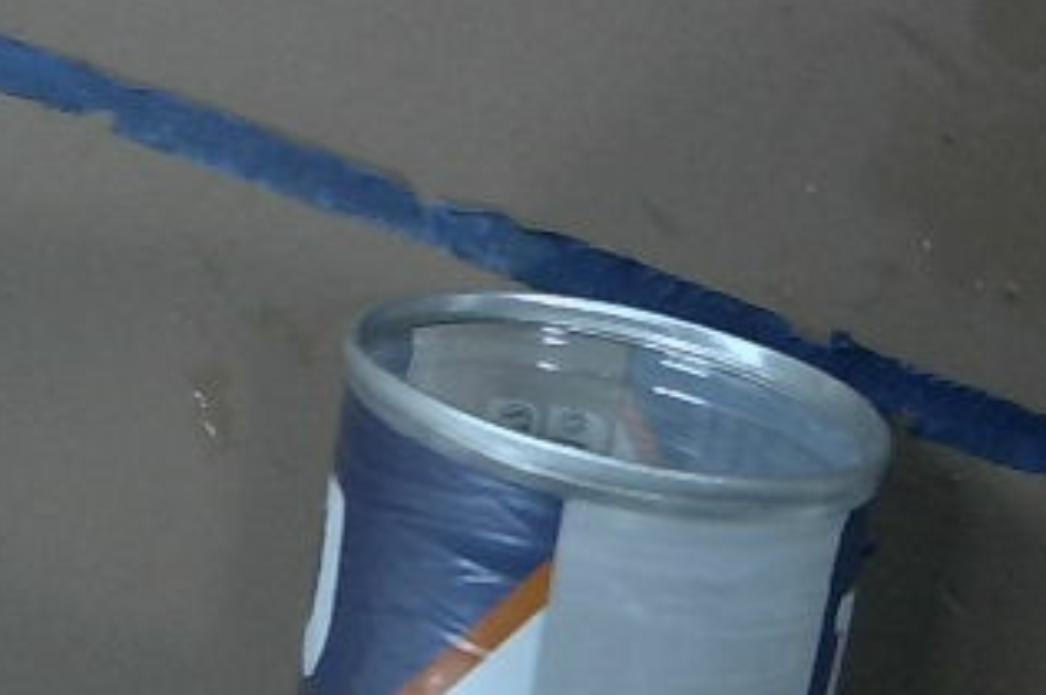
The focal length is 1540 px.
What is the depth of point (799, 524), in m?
0.188
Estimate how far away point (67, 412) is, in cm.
27.5
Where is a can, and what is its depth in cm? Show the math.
Pixel: (587, 670)
Edges: (315, 598), (832, 678)
Span in pixels = √((832 - 315)² + (678 - 598)²) = 523 px
True span ≈ 6.9 cm
Depth = focal length × true span / span in pixels = 1540 × 6.9 / 523 = 20.3 cm
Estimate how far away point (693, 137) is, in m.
0.247
